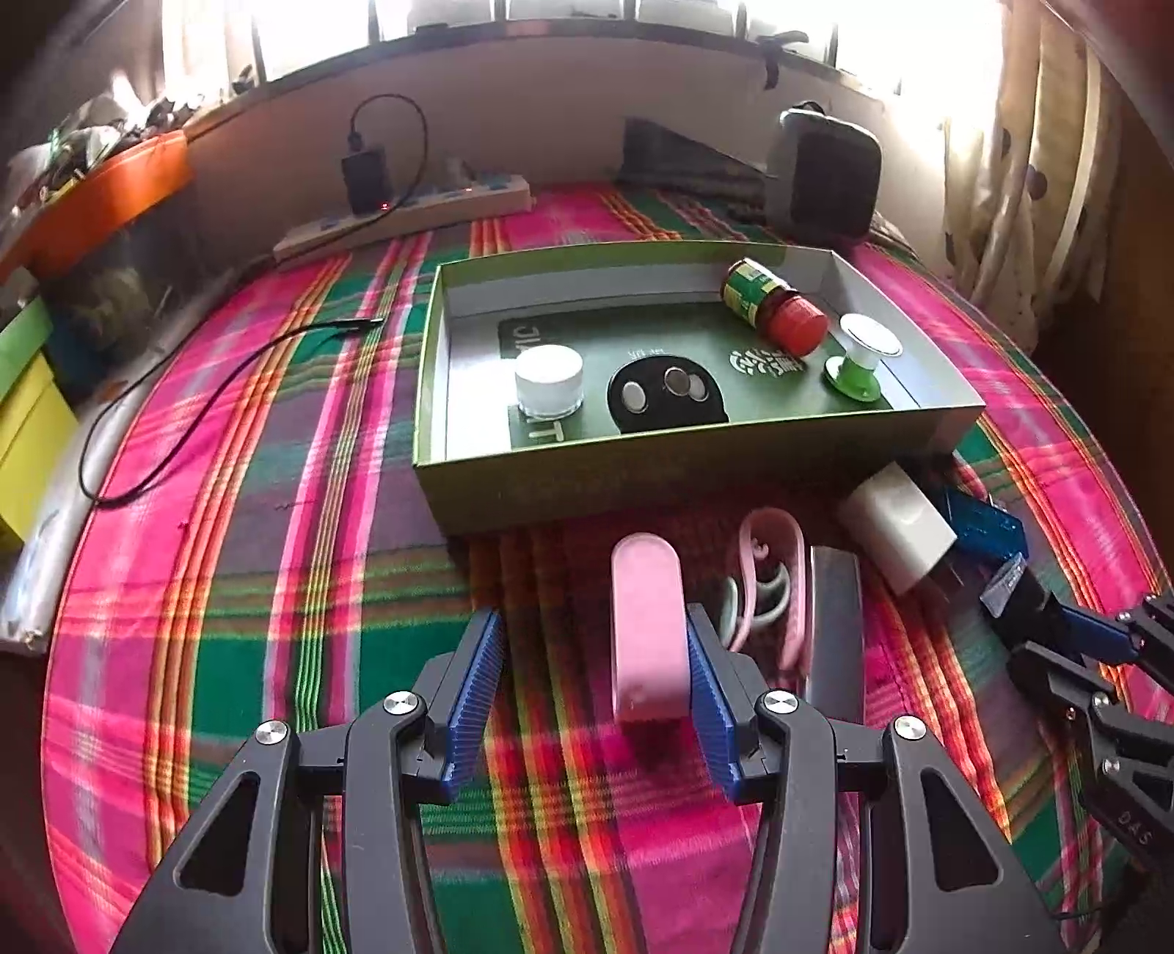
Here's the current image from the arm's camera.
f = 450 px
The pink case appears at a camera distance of 4 inches.
